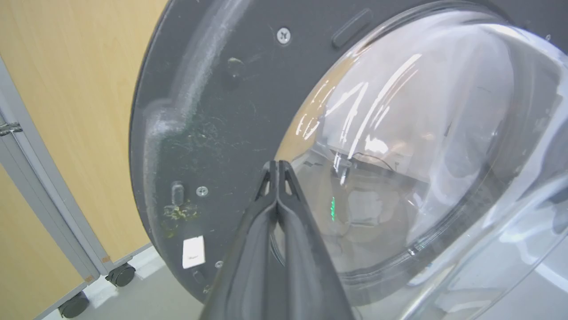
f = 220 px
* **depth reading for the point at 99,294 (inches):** 23.8
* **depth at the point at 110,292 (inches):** 24.1
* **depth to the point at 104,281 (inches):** 24.9
